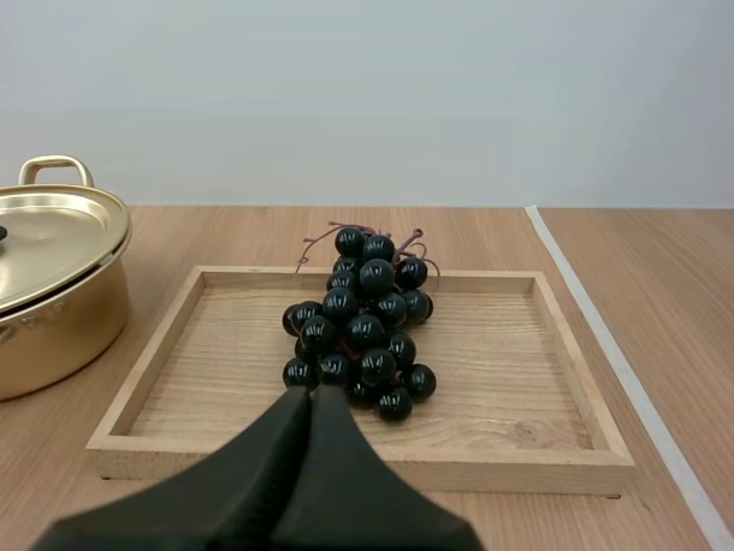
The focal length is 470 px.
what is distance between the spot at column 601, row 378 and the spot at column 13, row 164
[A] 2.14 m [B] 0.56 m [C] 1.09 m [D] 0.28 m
[B] 0.56 m
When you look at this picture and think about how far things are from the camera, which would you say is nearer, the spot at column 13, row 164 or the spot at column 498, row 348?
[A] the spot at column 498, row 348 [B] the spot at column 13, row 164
[A] the spot at column 498, row 348
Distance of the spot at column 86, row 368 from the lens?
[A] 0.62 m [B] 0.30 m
[B] 0.30 m
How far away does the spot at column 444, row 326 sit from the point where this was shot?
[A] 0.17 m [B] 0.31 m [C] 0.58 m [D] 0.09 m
[B] 0.31 m
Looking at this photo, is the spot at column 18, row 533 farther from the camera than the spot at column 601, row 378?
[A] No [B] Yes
[A] No
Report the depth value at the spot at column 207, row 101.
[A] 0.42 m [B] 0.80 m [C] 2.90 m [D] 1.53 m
[A] 0.42 m
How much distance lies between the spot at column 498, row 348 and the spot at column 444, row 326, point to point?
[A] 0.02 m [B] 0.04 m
[B] 0.04 m
